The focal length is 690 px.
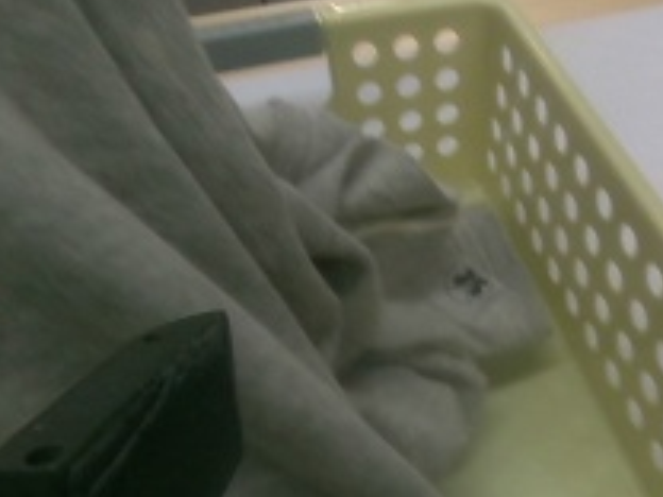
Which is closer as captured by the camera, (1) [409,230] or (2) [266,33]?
(1) [409,230]

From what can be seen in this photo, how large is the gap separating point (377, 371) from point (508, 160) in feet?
0.348

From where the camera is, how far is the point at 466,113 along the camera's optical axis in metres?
0.272

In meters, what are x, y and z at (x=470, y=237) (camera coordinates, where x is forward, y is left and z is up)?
(0.244, -0.050, 0.004)

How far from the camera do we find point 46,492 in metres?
0.061

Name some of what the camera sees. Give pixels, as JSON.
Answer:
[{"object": "crumpled grey cloth garment", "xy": [23, 157]}]

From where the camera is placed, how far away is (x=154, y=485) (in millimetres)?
74

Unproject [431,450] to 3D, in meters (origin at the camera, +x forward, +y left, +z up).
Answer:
(0.194, -0.029, -0.058)

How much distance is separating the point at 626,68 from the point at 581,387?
0.195m

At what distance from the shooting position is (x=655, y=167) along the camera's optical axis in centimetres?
29.7

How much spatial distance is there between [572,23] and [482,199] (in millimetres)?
152

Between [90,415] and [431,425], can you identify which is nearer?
[90,415]

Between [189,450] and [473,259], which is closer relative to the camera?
[189,450]

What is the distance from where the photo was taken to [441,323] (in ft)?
0.696

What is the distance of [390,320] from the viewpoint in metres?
0.207

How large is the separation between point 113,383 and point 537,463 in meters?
0.171

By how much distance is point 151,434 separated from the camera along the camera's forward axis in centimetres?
7.4

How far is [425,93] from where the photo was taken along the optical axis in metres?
0.268
